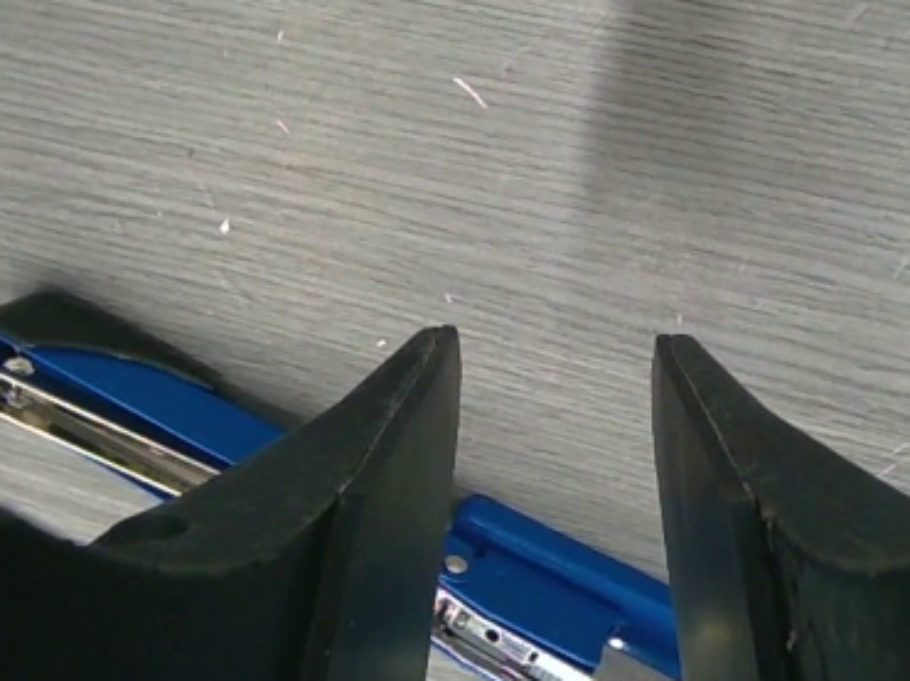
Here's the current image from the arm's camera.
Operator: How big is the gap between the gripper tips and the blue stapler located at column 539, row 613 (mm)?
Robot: About 113 millimeters straight-line.
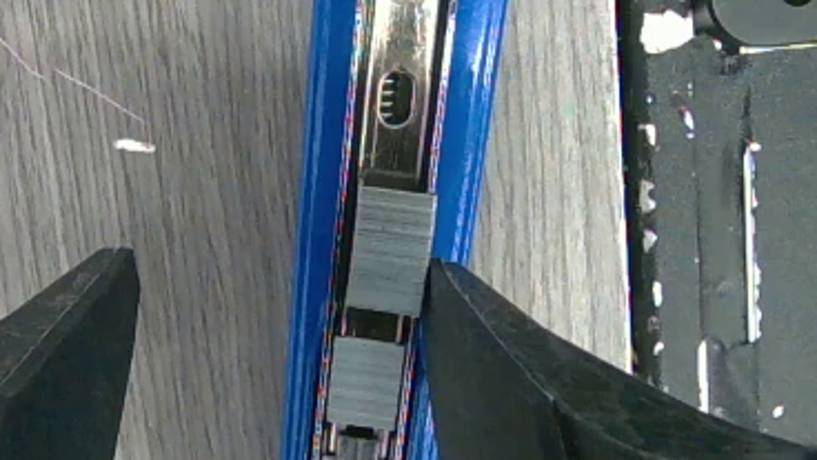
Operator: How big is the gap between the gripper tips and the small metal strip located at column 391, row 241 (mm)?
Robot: About 21 millimeters straight-line.
